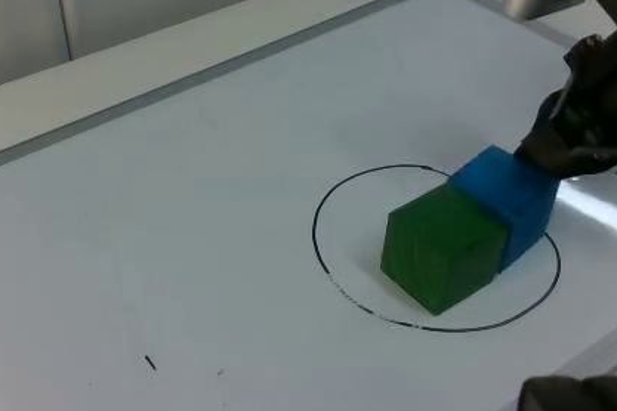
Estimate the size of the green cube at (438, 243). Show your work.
True size ~ 7.0 cm
Endpoints: (399, 209), (485, 285)
Apparent size = sqrt((485 - 399)**2 + (285 - 209)**2) = 115 px
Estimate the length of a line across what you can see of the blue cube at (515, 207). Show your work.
True size ~ 6.4 cm
Endpoints: (476, 156), (539, 238)
Apparent size = sqrt((539 - 476)**2 + (238 - 156)**2) = 103 px
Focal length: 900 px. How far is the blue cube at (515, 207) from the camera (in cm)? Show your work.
Distance = focal length * true size / apparent size = 900 * 6.4 / 103 = 55.9 cm
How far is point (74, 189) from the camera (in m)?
0.630
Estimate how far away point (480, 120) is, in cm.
67.5
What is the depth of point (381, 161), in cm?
64.0
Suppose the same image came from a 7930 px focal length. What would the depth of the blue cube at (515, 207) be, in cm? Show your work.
Distance = focal length * true size / apparent size = 7930 * 6.4 / 103 = 492.7 cm
